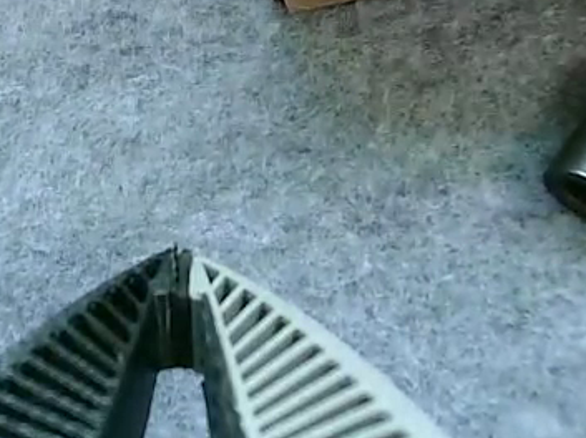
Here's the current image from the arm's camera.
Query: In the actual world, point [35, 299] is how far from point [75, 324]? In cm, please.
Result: 6.9 centimetres
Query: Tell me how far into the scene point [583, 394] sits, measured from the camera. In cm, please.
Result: 15.9 centimetres
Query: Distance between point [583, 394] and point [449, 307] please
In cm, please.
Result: 2.9 centimetres
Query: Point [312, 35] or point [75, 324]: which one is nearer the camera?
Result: Point [75, 324]
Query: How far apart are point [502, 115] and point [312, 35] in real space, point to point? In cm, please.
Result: 4.8 centimetres
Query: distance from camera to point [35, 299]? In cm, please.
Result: 17.1 centimetres
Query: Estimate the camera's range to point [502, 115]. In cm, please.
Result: 17.5 centimetres
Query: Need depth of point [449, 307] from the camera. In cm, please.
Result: 16.5 centimetres
